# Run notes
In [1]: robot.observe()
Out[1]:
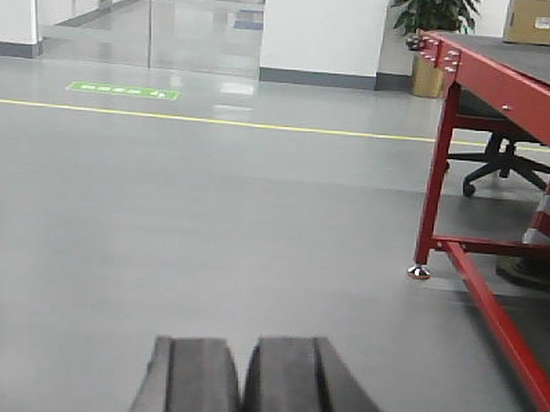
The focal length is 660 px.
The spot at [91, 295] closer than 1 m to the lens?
nope

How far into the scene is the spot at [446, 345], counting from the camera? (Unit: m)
1.73 m

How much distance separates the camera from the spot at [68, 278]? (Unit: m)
2.05 m

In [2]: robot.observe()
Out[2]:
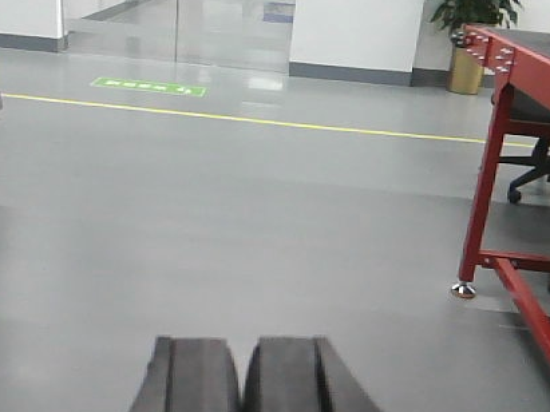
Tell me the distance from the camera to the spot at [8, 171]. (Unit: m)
2.81 m

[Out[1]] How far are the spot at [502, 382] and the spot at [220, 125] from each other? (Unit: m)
2.70 m

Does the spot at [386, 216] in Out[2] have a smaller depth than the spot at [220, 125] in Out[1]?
yep

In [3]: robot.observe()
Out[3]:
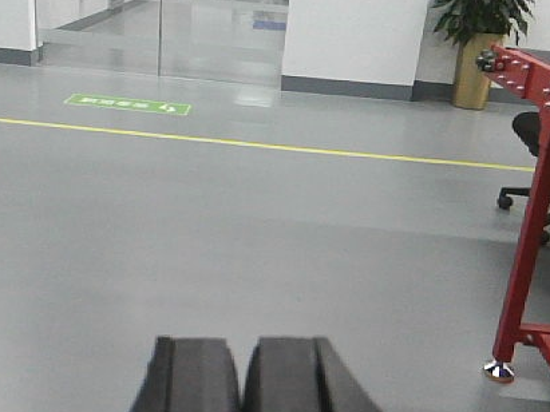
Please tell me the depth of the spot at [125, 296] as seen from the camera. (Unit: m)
1.95 m

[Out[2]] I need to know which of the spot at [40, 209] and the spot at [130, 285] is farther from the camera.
the spot at [40, 209]

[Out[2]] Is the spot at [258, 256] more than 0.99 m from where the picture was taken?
yep

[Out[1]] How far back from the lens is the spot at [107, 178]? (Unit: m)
2.96 m

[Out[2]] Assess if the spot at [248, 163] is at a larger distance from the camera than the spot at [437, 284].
yep

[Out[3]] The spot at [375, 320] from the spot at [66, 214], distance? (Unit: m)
1.27 m

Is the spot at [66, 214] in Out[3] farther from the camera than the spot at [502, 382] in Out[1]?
yep

